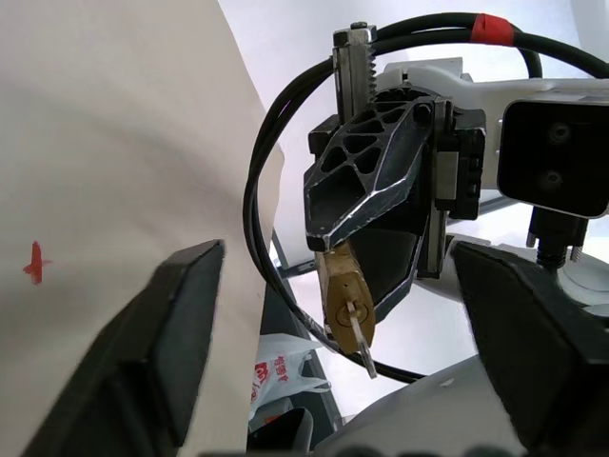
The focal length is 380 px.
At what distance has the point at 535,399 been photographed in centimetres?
6.8

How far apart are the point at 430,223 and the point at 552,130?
53mm

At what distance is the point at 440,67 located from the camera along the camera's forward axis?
0.168 metres

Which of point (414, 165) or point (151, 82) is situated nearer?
point (414, 165)

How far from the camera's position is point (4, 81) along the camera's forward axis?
5.99 inches

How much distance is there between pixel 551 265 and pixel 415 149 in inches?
4.00

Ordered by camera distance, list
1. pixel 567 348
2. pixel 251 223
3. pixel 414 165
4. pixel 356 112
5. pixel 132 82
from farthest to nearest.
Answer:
pixel 132 82
pixel 251 223
pixel 356 112
pixel 414 165
pixel 567 348

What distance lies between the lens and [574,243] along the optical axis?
0.532ft

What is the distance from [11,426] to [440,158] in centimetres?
16.6

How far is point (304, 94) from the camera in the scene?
6.51 inches

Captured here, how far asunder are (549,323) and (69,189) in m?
0.185

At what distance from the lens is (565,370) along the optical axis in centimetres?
6.1

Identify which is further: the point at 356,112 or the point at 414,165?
the point at 356,112

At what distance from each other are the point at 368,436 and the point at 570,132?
21.2 cm

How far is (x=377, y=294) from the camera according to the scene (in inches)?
4.90

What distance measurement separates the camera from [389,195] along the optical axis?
10.0 centimetres

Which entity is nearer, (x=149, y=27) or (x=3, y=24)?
(x=3, y=24)

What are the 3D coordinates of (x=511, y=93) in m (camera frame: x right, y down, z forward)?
(0.081, -0.054, 0.145)

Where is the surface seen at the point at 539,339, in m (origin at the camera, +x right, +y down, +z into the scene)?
(0.043, 0.020, 0.067)

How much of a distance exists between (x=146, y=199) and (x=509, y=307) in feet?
0.669

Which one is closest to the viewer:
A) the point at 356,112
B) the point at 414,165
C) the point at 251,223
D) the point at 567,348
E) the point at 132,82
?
the point at 567,348

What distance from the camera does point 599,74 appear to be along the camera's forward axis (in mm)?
148

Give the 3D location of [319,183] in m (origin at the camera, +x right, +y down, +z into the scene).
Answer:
(0.004, -0.012, 0.098)
